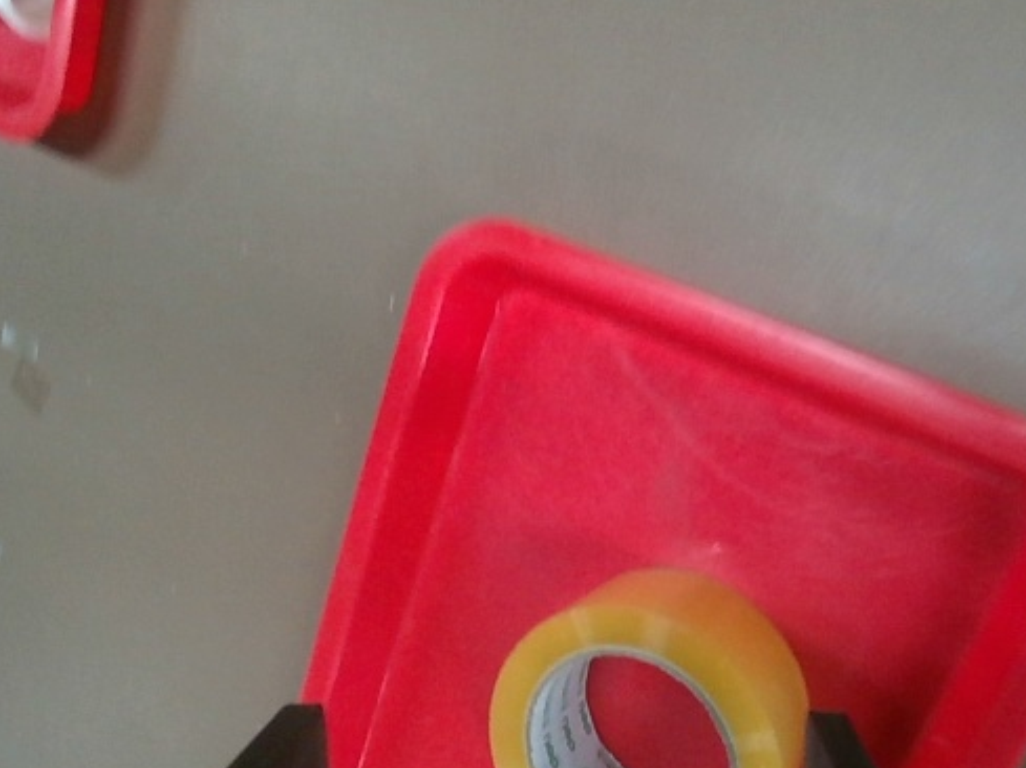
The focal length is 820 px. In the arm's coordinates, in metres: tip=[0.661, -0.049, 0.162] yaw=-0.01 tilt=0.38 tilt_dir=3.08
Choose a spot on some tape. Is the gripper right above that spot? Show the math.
Tape: pixel (674, 622)
Spot straight below the gripper: (747, 549)
Error right in the image ≈ -0.015 m
Error up in the image ≈ -0.015 m
Image right, in the arm's axes = (cos(yaw), sin(yaw)) = (cos(-0.01), sin(-0.01)) = (1.000, -0.010)
Image up, in the arm's axes = (-sin(yaw), cos(yaw)) = (0.010, 1.000)
Move = error right × image right + error up × image up = -0.015 × (1.000, -0.010) + (-0.015) × (0.010, 1.000) = (-0.015, -0.015) m
Goal = tip + move = (0.661, -0.049) + (-0.015, -0.015) = (0.646, -0.064) m
Length of the move = √((-0.015)² + (-0.015)²) = 0.021 m
Lined up (within 0.02 m)? 0.021 ≥ 0.02, so no
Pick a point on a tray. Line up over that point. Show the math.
Tray: pixel (643, 433)
Spot straight below the gripper: (747, 549)
Error right in the image ≈ -0.042 m
Error up in the image ≈ 0.044 m
Image right, in the arm's axes = (cos(yaw), sin(yaw)) = (cos(-0.01), sin(-0.01)) = (1.000, -0.010)
Image up, in the arm's axes = (-sin(yaw), cos(yaw)) = (0.010, 1.000)
Move = error right × image right + error up × image up = -0.042 × (1.000, -0.010) + 0.044 × (0.010, 1.000) = (-0.042, 0.044) m
Goal = tip + move = (0.661, -0.049) + (-0.042, 0.044) = (0.619, -0.005) m
Length of the move = √((-0.042)² + 0.044²) = 0.061 m
Already lined up (within 0.02 m)? 0.061 ≥ 0.02, so no
